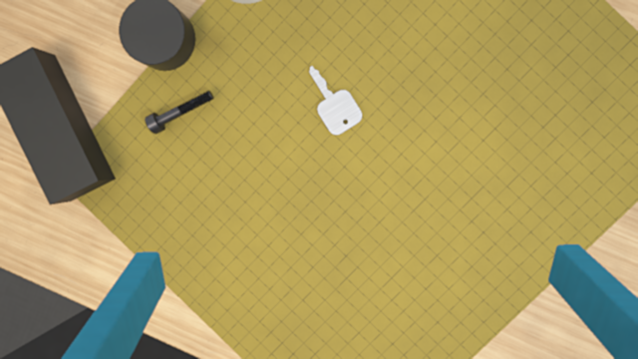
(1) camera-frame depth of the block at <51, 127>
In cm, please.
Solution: ~30.1 centimeters.
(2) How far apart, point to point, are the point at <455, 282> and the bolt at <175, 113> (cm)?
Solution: ~24.5 centimeters.
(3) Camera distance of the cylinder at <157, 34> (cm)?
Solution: ~29.4 centimeters.
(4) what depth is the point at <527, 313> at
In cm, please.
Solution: ~31.1 centimeters.
